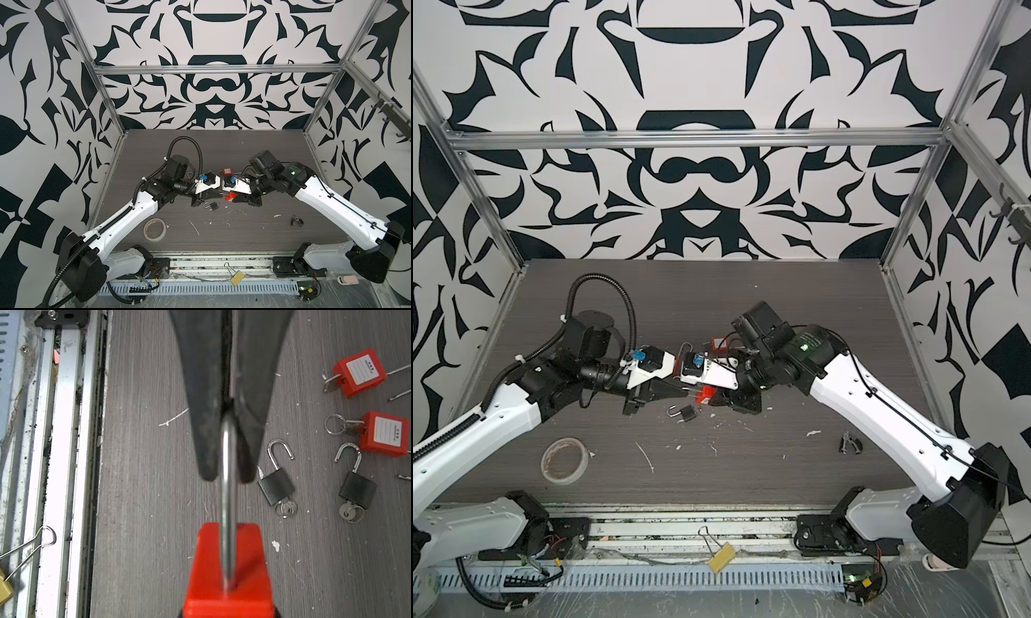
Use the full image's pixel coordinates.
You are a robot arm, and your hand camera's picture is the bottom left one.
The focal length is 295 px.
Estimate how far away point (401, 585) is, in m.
0.312
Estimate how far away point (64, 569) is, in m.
0.306
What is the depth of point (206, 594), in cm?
6.8
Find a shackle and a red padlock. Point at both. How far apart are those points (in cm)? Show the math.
Shackle: pixel (226, 477), depth ≈ 6.9 cm
Red padlock: pixel (226, 595), depth ≈ 6.8 cm
Offset in the image plane ≈ 2.5 cm
Depth offset = 6.9 - 6.8 = 0.1 cm
Distance = √(offset in the image plane² + depth offset²) = √(2.5² + 0.1²) = 2.5 cm
